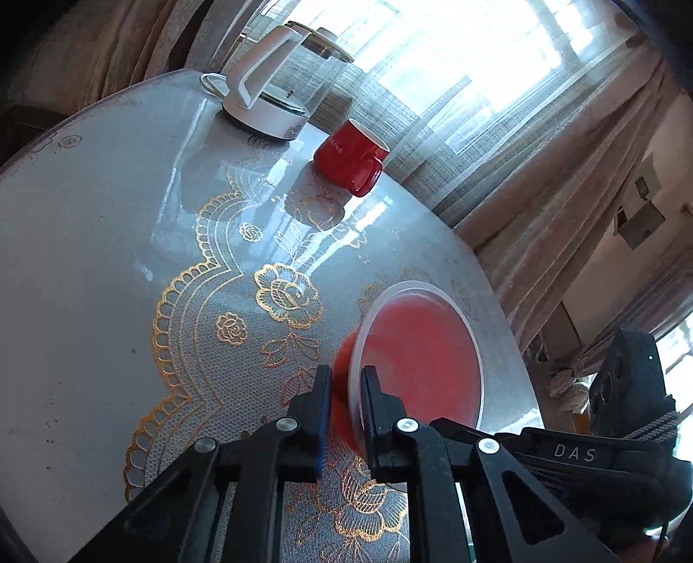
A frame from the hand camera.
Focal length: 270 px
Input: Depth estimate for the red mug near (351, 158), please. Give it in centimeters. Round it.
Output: Approx. 32 centimeters
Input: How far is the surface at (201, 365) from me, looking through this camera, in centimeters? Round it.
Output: Approx. 12 centimeters
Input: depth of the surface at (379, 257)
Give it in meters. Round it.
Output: Approx. 0.31 meters
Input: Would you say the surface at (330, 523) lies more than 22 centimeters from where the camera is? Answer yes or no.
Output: No
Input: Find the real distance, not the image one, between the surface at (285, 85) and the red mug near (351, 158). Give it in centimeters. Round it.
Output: Approx. 53 centimeters
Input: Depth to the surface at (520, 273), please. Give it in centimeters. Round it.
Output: Approx. 89 centimeters
